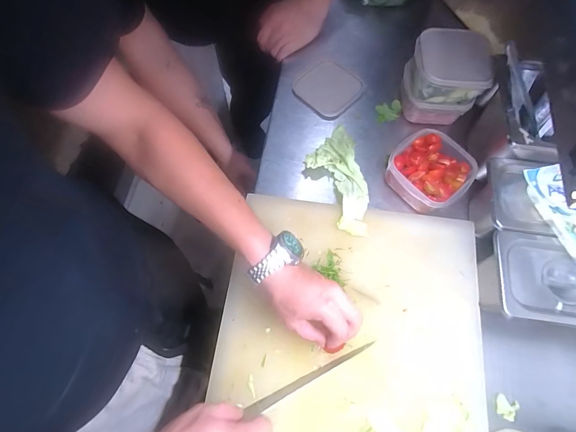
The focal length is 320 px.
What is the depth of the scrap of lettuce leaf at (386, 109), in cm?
59.9
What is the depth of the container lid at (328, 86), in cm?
62.4
